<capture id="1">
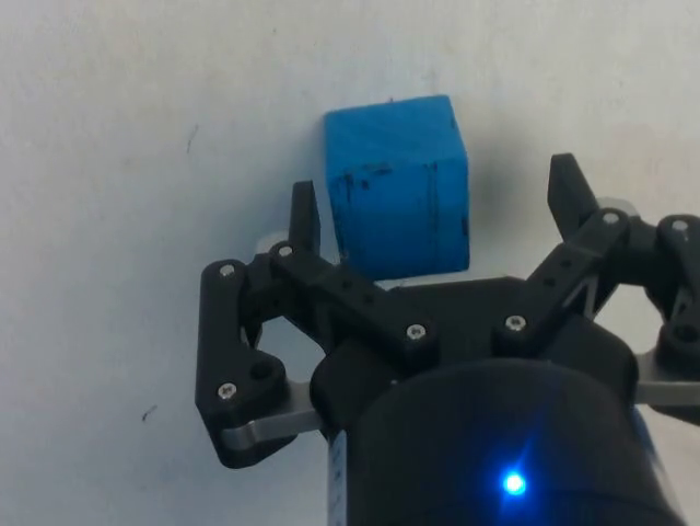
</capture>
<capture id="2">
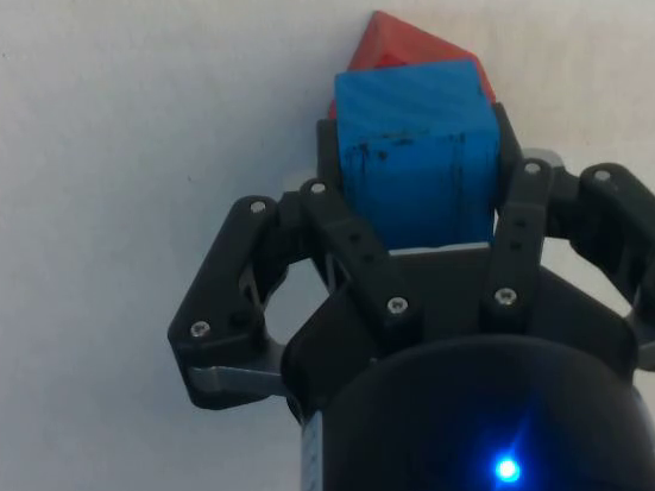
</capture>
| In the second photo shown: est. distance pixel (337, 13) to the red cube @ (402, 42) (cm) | 3.8 |
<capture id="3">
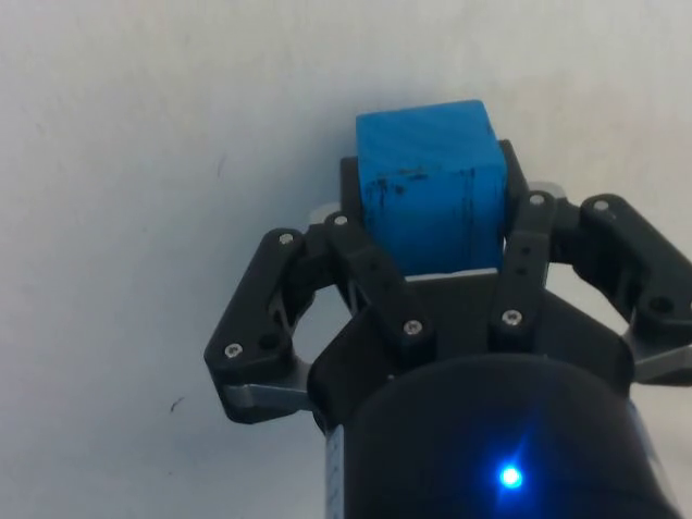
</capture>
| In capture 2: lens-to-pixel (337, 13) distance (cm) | 29.9 |
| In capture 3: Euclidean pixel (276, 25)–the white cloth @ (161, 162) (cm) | 8.7 |
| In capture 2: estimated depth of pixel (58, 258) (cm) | 37.2 |
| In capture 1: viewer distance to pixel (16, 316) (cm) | 32.4 |
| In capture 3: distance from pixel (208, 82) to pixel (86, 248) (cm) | 11.6 |
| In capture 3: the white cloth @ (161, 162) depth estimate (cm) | 32.0 |
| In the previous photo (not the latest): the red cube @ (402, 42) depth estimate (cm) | 27.6 |
